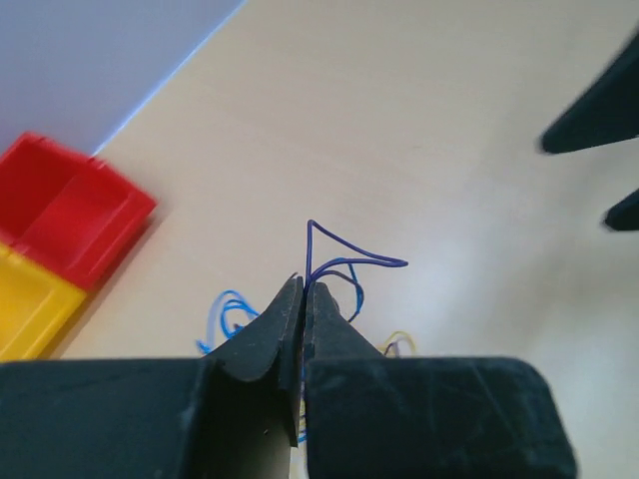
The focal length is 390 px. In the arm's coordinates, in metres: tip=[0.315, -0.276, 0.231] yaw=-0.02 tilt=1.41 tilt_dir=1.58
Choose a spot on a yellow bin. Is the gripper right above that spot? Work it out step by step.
Yellow bin: at (23, 331)
Going straight down, the gripper lands at: (368, 387)
Offset right in the picture ≈ -0.322 m
Offset up in the picture ≈ 0.053 m
Picture right, in the arm's axes = (cos(yaw), sin(yaw)) = (cos(-0.02), sin(-0.02)) = (1.000, -0.020)
Picture up, in the arm's axes = (-sin(yaw), cos(yaw)) = (0.020, 1.000)
Move = offset right · picture right + offset up · picture up = -0.322 · (1.000, -0.020) + 0.053 · (0.020, 1.000) = (-0.321, 0.059) m
Target = tip + move = (0.315, -0.276) + (-0.321, 0.059) = (-0.006, -0.217) m
Distance to move = √((-0.321)² + 0.059²) = 0.326 m
Lined up (within 0.02 m)? 0.326 ≥ 0.02, so no
